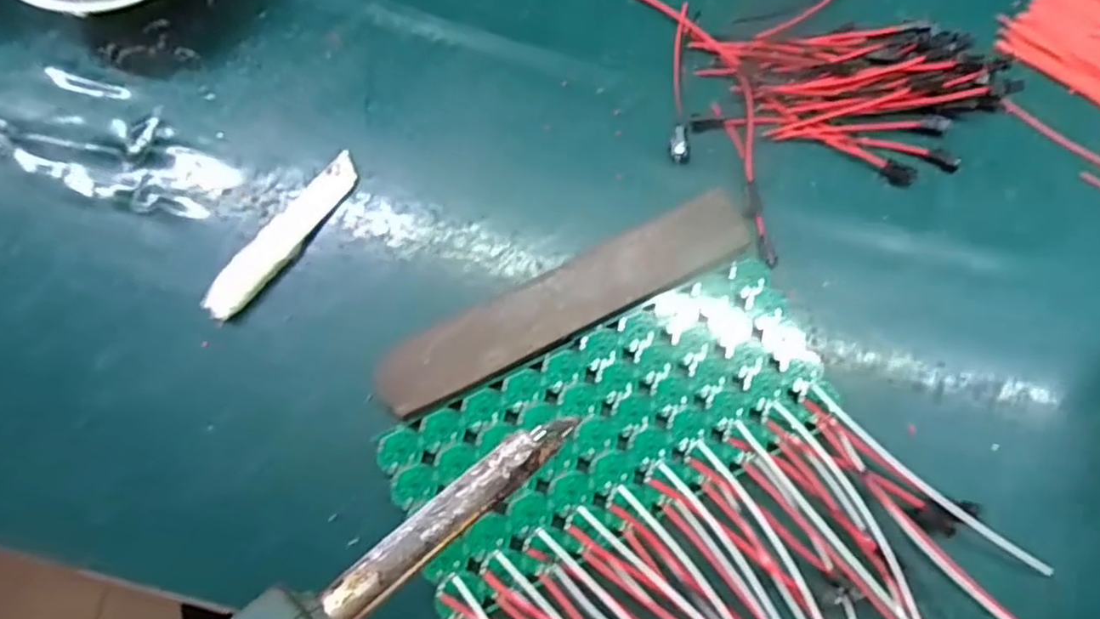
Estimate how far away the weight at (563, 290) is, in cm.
34.7
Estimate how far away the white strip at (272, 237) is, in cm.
35.4
